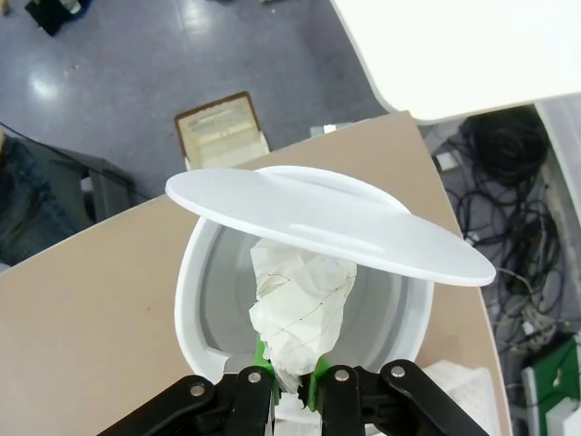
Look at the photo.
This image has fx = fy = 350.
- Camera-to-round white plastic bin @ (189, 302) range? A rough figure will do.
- About 18 cm.
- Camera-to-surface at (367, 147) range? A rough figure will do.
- About 32 cm.
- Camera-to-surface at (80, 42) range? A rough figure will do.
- About 135 cm.
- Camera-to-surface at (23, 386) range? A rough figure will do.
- About 30 cm.
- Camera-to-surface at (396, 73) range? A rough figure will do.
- About 34 cm.
